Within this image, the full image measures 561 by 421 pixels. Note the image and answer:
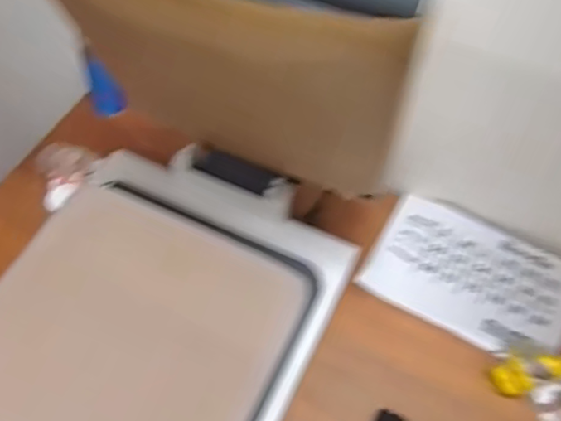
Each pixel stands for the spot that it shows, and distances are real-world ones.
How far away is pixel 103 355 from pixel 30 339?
0.10 metres

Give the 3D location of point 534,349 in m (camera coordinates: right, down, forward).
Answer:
(0.366, 0.210, 0.886)

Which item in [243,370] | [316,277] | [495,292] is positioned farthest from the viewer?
[495,292]

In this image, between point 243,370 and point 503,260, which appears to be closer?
point 243,370

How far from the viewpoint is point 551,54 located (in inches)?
35.40

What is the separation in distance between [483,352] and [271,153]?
428mm

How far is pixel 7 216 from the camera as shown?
3.086 ft

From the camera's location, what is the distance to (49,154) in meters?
1.02

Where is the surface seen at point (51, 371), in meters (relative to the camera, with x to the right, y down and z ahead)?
(-0.298, 0.210, 0.698)

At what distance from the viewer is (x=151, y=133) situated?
1.12m

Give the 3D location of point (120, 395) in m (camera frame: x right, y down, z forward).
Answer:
(-0.204, 0.234, 0.687)

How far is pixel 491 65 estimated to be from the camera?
36.74 inches

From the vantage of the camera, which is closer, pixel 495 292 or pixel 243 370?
pixel 243 370

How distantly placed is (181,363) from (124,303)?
10.8 cm

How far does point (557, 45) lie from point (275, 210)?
0.47m

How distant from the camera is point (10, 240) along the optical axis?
3.067 feet

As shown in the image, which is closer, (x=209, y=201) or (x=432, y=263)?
(x=209, y=201)

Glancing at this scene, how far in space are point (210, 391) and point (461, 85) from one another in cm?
61.0

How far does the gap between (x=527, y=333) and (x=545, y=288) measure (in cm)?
8.6

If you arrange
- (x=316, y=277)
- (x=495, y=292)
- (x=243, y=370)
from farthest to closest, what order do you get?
1. (x=495, y=292)
2. (x=316, y=277)
3. (x=243, y=370)

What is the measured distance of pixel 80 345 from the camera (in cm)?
71.1

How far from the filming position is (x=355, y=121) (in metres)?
0.75

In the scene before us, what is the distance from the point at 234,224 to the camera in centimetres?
81.4
